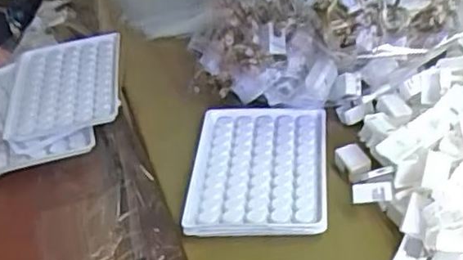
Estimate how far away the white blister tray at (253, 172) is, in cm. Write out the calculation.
Edge pixels: (190, 175), (326, 175)
Physical size ≈ 9.9 cm
Apparent size = 326 - 190 = 136 px
Focal length ≈ 650 px
Depth = focal length · physical size / apparent size = 650 · 9.9 / 136 = 47.3 cm
